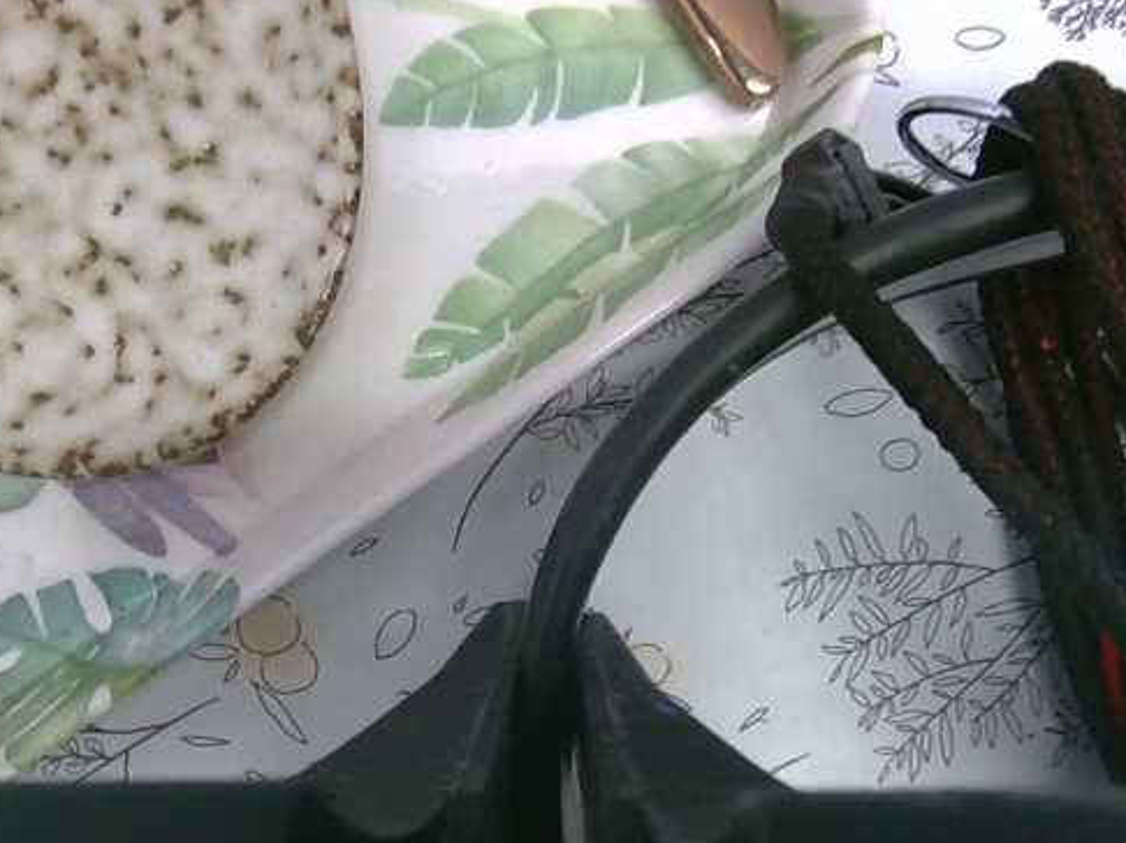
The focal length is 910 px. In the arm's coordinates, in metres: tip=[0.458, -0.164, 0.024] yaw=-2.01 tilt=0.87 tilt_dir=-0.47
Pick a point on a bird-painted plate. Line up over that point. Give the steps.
Bird-painted plate: pixel (564, 181)
Spot straight below the gripper: (550, 629)
Error right in the picture ~ 0.002 m
Error up in the picture ~ 0.072 m
Picture right, in the arm's axes = (cos(yaw), sin(yaw)) = (cos(-2.01), sin(-2.01)) = (-0.425, -0.905)
Picture up, in the arm's axes = (-sin(yaw), cos(yaw)) = (0.905, -0.425)
Move = error right * picture right + error up * picture up = 0.002 * (-0.425, -0.905) + 0.072 * (0.905, -0.425) = (0.064, -0.032) m
Goal = tip + move = (0.458, -0.164) + (0.064, -0.032) = (0.522, -0.196) m
Distance to move = sqrt(0.064**2 + (-0.032)**2) = 0.072 m
Already lined up (within 0.02 m)? 0.072 >= 0.02, so no
